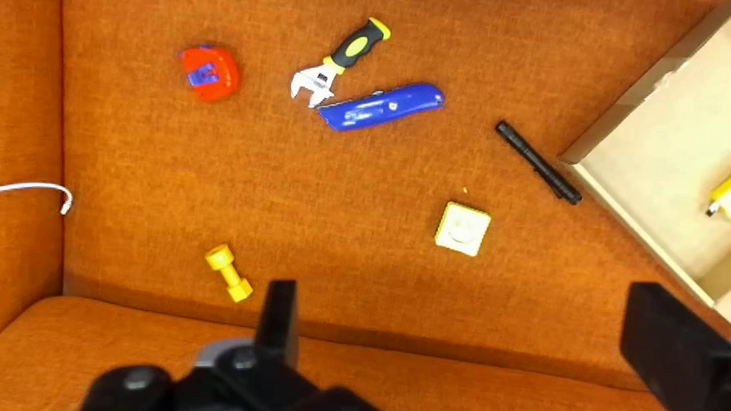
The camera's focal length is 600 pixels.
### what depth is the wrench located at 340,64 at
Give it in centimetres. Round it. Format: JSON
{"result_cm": 68}

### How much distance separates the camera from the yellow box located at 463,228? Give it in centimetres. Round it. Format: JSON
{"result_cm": 72}

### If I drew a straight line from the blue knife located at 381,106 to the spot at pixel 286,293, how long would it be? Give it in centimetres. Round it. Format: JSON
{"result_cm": 56}

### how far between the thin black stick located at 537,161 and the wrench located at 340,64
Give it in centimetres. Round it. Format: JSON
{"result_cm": 25}

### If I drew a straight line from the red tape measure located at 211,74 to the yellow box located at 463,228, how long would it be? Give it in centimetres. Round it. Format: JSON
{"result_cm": 34}

